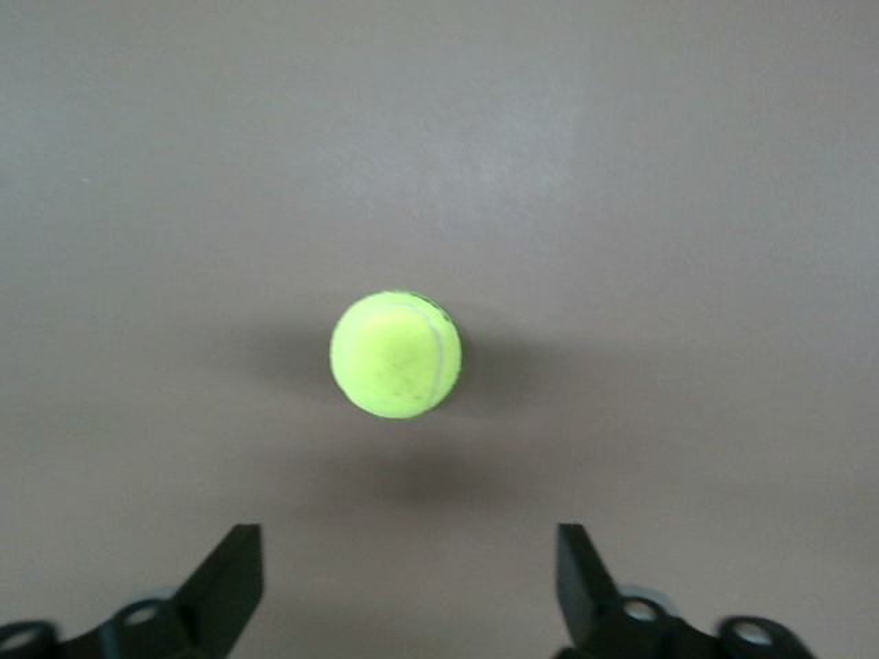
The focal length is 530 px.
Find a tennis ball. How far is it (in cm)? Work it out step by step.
Location: (394, 346)
Endpoints: (330, 354), (460, 354)
Apparent span = 460 - 330 = 130 px
Physical span ≈ 6.8 cm
Depth = focal length * physical span / apparent span = 530 * 6.8 / 130 = 27.7 cm
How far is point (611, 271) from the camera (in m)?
0.29
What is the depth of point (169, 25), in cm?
27.4
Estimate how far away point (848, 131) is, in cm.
27.8
